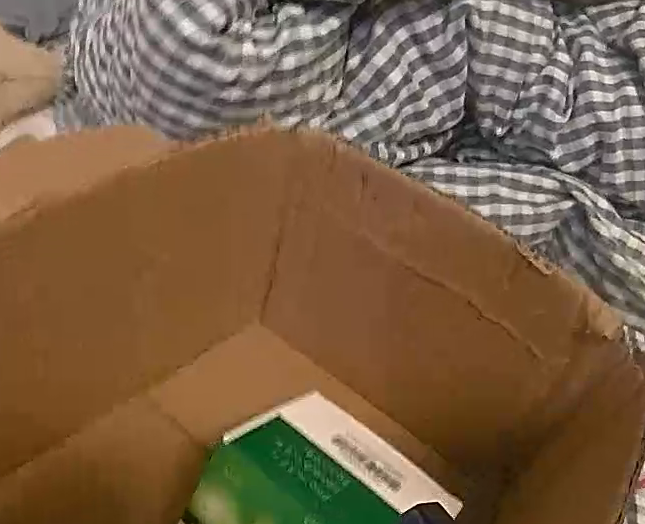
Does the open cardboard box at (x=442, y=246) or the rumpled checked duvet at (x=512, y=6) sit farther from the camera? Return JSON.
=> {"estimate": "rumpled checked duvet"}
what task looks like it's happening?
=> putting a green and white package into a cardboard box, or taking it out
Based on this photo, what's the distance between the rumpled checked duvet at (x=512, y=6) and the open cardboard box at (x=442, y=246) in m? Return JSON.
=> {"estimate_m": 0.288}
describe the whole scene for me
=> an open brown cardboard box with rough, worn edges takes up most of the view, and a green and white package sits inside it. behind the box is a crumpled grey and white checked fabric that looks like bedding. a small dark object pokes in at the bottom edge, by the package.
I need the actual distance from the spot at pixel (x=274, y=426) to the spot at pixel (x=294, y=203), not the on-screen one. Measure in m. Return JSON.
=> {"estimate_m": 0.157}
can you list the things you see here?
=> an open cardboard box, a green and white box inside it, a rumpled grey and white checked cloth, and a bit of something dark at the bottom edge.
